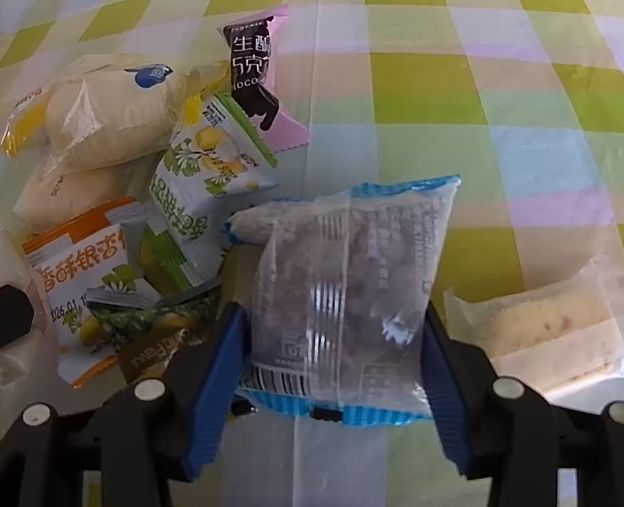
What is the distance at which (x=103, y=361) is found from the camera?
0.131 metres

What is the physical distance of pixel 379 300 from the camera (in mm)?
106

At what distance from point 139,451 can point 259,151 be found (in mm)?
103

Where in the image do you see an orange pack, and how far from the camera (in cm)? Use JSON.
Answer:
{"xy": [84, 267], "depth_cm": 13.2}

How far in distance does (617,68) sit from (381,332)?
0.236m

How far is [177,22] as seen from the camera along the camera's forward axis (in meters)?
0.240

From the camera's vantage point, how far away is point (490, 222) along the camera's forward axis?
0.155 metres

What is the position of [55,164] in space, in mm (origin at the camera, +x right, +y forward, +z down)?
(-131, 172, -41)

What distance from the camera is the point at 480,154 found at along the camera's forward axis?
0.555ft

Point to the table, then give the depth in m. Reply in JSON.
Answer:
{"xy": [529, 44], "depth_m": 0.198}

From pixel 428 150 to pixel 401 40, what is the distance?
0.276ft

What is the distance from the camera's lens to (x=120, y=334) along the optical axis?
0.126m

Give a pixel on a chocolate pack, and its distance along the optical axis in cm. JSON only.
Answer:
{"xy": [257, 71], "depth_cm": 16.5}

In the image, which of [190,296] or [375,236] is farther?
[190,296]

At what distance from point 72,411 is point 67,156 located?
0.109 metres

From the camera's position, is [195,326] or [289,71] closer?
[195,326]

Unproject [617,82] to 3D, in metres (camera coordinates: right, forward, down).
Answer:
(0.189, 0.180, -0.101)

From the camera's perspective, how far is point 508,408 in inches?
2.74

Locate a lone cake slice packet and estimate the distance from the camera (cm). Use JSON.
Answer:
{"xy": [549, 326], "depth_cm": 11.8}

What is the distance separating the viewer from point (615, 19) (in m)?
0.194

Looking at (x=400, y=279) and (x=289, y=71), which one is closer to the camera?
(x=400, y=279)
